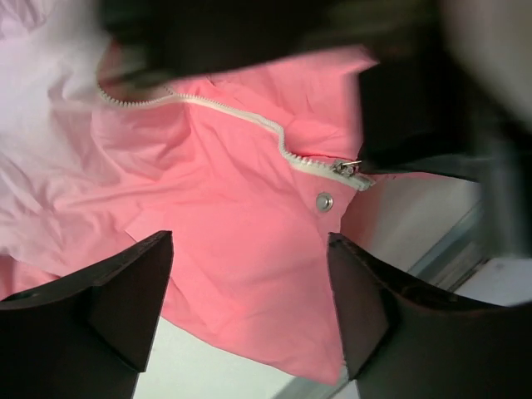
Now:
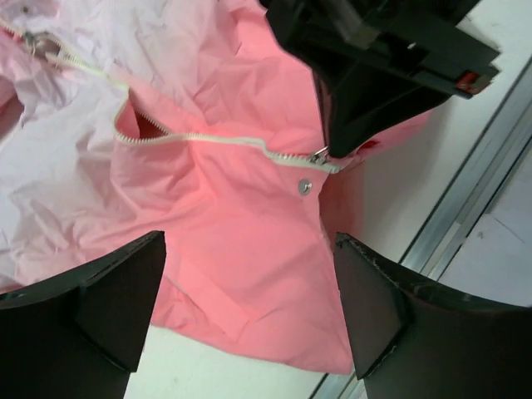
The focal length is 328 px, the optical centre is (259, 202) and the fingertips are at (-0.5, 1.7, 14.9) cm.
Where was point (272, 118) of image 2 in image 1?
[290, 93]
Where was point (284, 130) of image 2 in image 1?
[306, 117]
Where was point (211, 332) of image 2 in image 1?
[191, 319]
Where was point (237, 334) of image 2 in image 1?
[219, 327]
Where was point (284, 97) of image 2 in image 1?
[307, 72]
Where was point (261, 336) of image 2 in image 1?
[245, 334]
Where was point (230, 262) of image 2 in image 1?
[220, 251]
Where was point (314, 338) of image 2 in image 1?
[302, 348]
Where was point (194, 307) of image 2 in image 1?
[176, 291]
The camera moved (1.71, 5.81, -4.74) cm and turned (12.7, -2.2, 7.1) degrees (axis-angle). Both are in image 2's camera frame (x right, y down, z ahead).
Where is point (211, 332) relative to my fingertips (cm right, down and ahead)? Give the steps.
Same point in image 1: (191, 319)
Lens distortion: small
Without the rotation = (191, 319) rotated by (-12.7, 2.2, -7.1) degrees = (218, 416)
Shift in y = 416 - 332 = 84 px
Pixels from centre = 416 - 202 = 214 px
Depth = (focal length * move down - pixels from centre * move ahead) / shift = (328 * 5.81 - 214 * (-4.74)) / 84 = (1905.68 - (-1014.36)) / 84 = 2920.04 / 84 = 34.8 cm
Right of the camera = (x - centre x) * depth / focal length = (211 - 259) * 34.8 / 328 = -5.1 cm
Down from the camera = (y - centre y) * depth / focal length = (332 - 202) * 34.8 / 328 = 13.8 cm
Offset = (right, down, depth) - fingertips = (-5.1, 13.8, 34.8) - (-0.5, 1.7, 14.9) = (-4.6, 12.1, 19.9) cm
Between the fingers? no
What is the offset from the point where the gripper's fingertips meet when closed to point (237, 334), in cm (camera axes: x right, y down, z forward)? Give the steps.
Same point in image 1: (219, 327)
Lens distortion: small
Without the rotation = (219, 327) rotated by (-12.7, 2.2, -7.1) degrees = (250, 423)
Shift in y = 423 - 334 = 89 px
Pixels from centre = 423 - 202 = 221 px
Depth = (focal length * move down - pixels from centre * move ahead) / shift = (328 * 5.81 - 221 * (-4.74)) / 89 = (1905.68 - (-1047.54)) / 89 = 2953.22 / 89 = 33.2 cm
Right of the camera = (x - centre x) * depth / focal length = (237 - 259) * 33.2 / 328 = -2.2 cm
Down from the camera = (y - centre y) * depth / focal length = (334 - 202) * 33.2 / 328 = 13.4 cm
Offset = (right, down, depth) - fingertips = (-2.2, 13.4, 33.2) - (-0.5, 1.7, 14.9) = (-1.7, 11.7, 18.3) cm
Between the fingers? no
